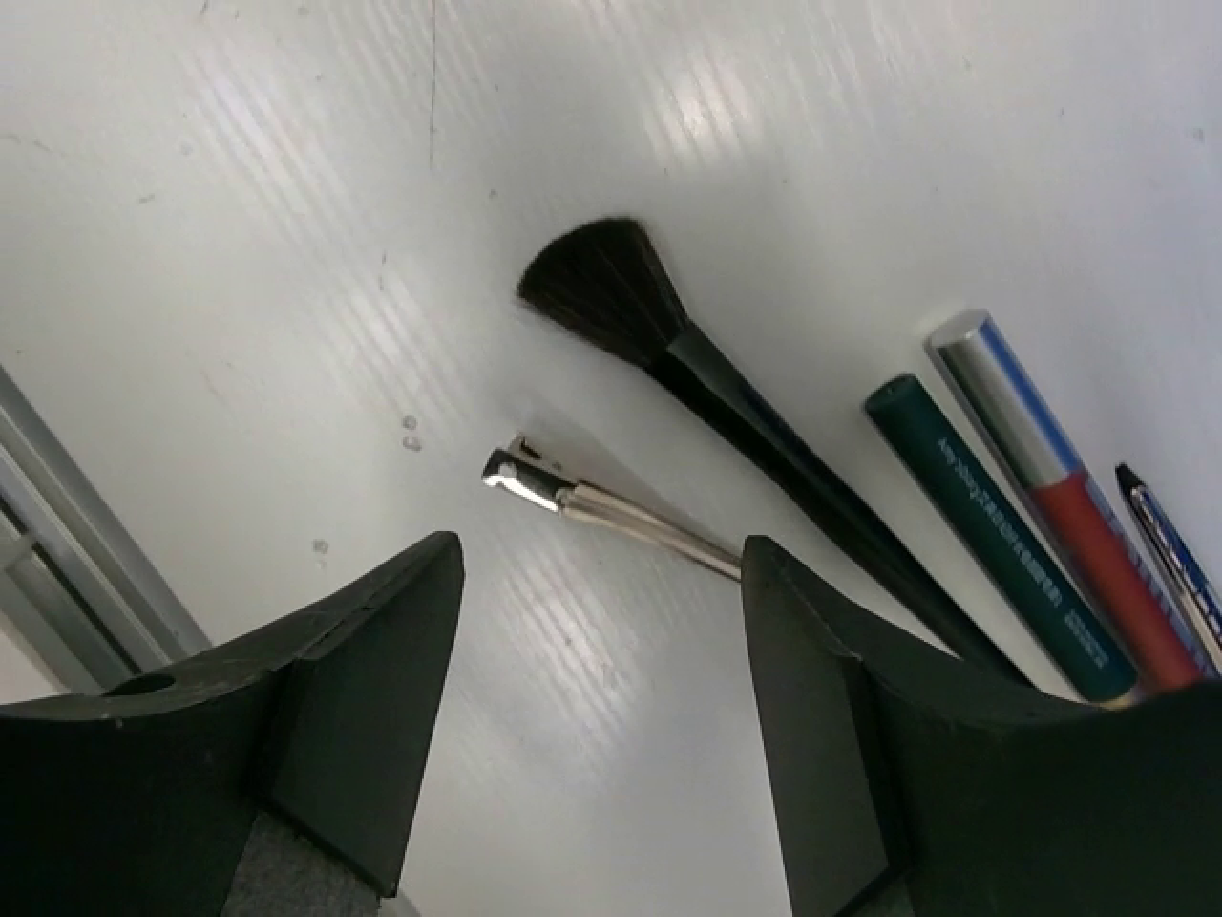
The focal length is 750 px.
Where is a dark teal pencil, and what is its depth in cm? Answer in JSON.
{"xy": [902, 409], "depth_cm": 16.1}
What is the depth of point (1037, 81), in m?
0.15
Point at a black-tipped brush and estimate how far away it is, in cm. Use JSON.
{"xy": [600, 281], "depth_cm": 15.8}
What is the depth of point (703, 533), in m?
0.18
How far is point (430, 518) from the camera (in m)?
0.19
